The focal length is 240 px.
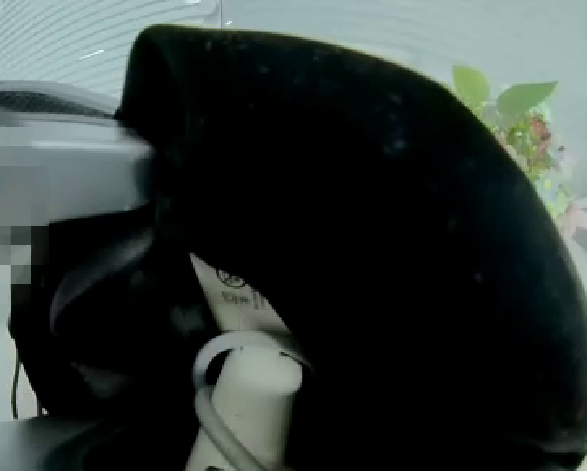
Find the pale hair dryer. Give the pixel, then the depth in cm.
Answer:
(248, 405), 6.9 cm

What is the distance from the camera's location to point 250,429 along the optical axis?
2.54 inches

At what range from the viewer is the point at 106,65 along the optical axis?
36.8cm

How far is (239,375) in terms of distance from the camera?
75 millimetres

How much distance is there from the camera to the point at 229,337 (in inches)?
3.15

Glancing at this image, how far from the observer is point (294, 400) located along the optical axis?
75mm
